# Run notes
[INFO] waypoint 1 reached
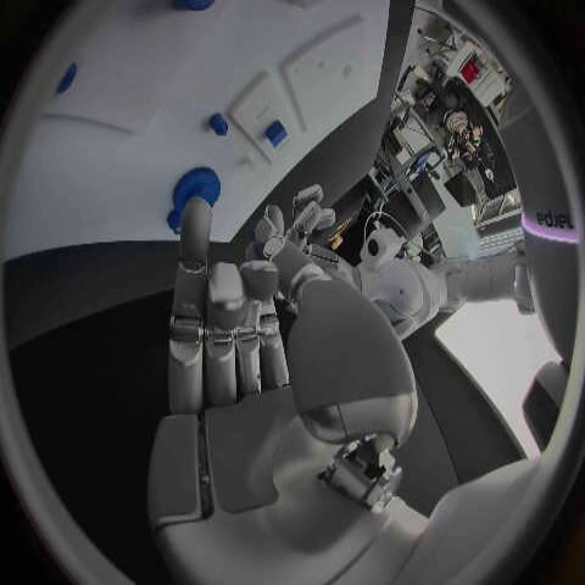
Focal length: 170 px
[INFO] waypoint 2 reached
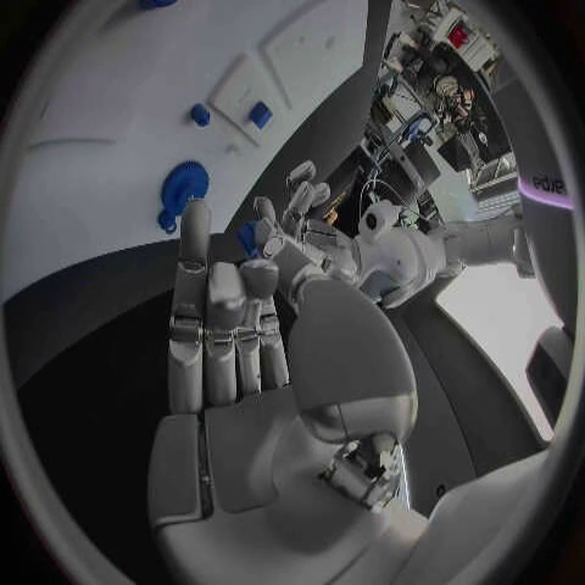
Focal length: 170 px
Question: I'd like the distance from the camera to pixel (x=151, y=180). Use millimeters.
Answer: 121 mm

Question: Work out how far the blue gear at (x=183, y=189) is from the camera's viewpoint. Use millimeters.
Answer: 149 mm

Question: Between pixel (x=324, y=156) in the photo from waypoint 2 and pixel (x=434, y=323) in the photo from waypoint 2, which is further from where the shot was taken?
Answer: Pixel (x=434, y=323) in the photo from waypoint 2

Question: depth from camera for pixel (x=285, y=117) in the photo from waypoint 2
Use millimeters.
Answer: 193 mm

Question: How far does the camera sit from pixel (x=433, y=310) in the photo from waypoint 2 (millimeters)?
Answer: 1697 mm

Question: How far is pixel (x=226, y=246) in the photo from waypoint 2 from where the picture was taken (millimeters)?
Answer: 419 mm

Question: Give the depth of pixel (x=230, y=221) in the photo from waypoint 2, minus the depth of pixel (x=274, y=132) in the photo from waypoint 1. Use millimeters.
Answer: 177 mm

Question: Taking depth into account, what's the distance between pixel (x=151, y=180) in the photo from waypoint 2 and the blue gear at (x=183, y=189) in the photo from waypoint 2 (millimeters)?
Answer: 37 mm

